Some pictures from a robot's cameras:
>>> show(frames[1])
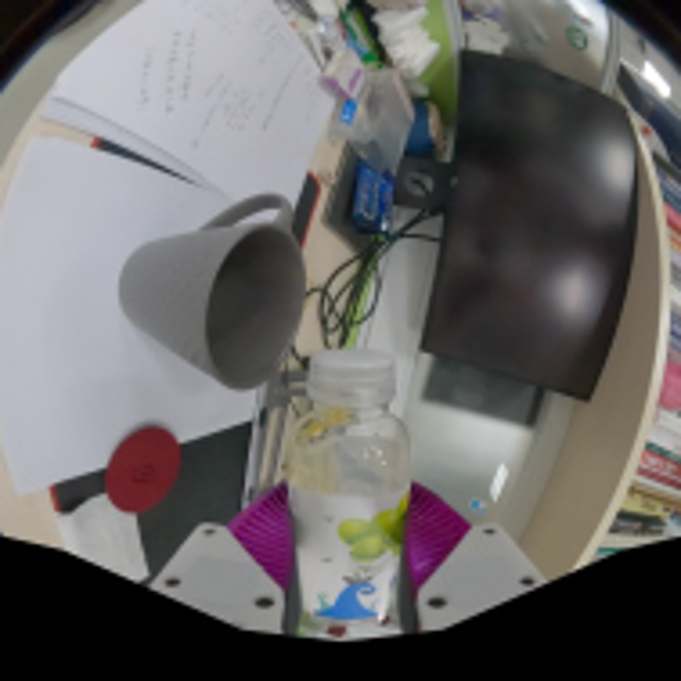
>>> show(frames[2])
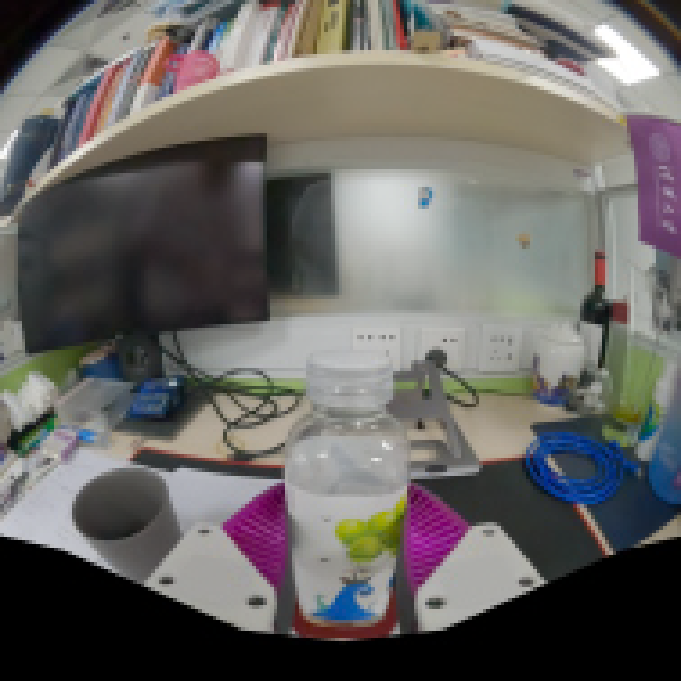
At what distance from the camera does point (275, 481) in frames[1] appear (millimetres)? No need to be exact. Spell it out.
Four hundred sixty-one millimetres
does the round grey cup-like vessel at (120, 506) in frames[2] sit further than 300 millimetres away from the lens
No
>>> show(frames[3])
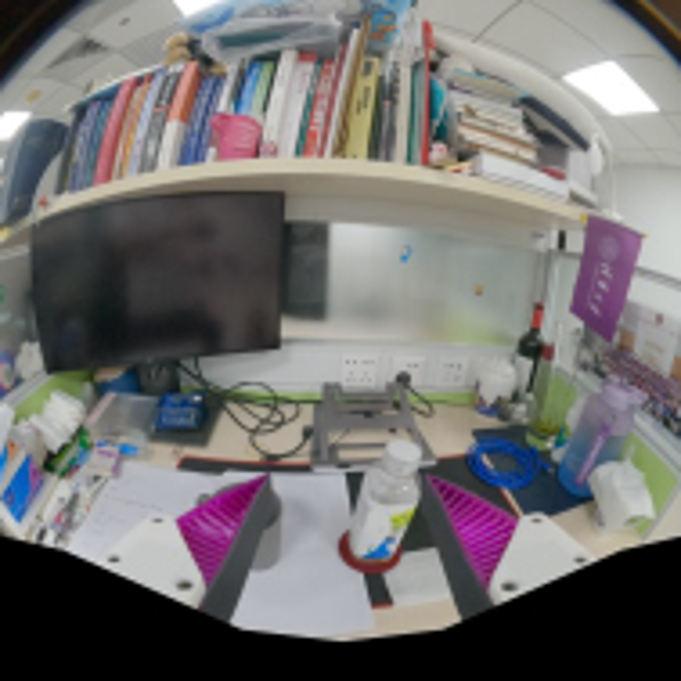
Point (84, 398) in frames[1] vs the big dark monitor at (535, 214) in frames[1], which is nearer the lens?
Point (84, 398) in frames[1]
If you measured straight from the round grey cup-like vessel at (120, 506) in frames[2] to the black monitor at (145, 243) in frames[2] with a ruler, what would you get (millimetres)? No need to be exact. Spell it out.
Four hundred seven millimetres
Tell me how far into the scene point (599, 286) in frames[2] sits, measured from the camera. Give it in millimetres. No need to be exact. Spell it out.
Four hundred twenty millimetres
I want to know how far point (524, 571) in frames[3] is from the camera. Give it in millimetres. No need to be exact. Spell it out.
Fifty-six millimetres
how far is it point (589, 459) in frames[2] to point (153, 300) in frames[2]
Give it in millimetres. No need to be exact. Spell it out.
Seven hundred eight millimetres
